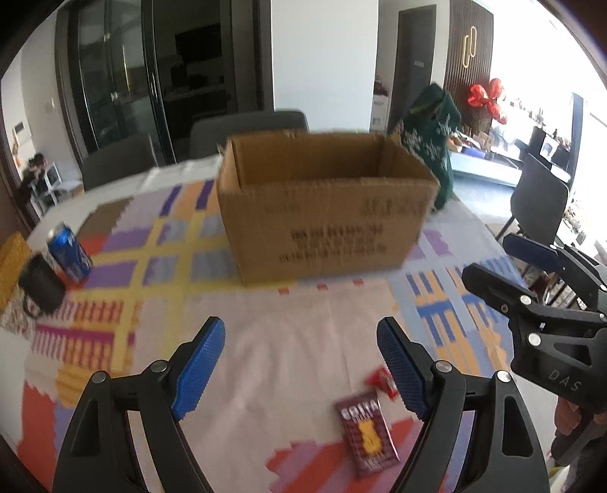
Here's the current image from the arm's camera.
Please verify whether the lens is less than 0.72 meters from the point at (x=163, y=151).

No

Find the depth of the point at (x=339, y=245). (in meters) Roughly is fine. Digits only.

0.26

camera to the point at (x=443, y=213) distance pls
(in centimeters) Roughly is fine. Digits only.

42

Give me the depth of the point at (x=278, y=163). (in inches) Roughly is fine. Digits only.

13

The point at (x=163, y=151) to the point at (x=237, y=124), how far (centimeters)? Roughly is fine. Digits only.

106

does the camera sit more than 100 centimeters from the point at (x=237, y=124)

No

